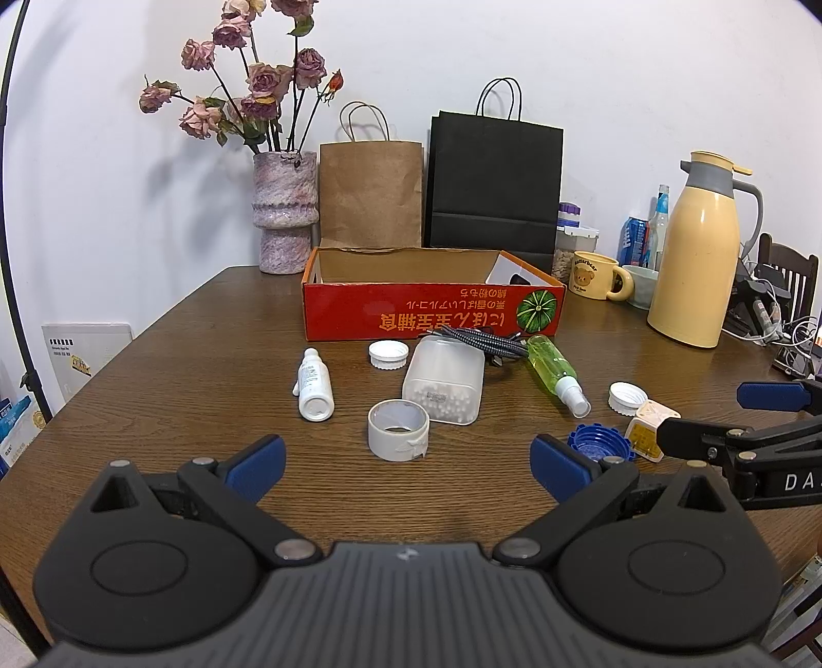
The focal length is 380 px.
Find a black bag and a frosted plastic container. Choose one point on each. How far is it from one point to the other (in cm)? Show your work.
Black bag: at (493, 185), depth ≈ 66.8 cm
Frosted plastic container: at (446, 381), depth ≈ 30.0 cm
Offset in the image plane ≈ 35.1 cm
Depth offset = 66.8 - 30.0 = 36.8 cm
Total distance = √(offset in the image plane² + depth offset²) = √(35.1² + 36.8²) = 50.9 cm
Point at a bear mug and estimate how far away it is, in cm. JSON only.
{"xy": [599, 275], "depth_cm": 66.2}
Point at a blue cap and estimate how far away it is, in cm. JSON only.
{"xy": [599, 442], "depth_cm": 26.7}
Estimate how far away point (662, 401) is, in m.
0.349
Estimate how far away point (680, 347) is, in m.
0.488
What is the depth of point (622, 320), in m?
0.578
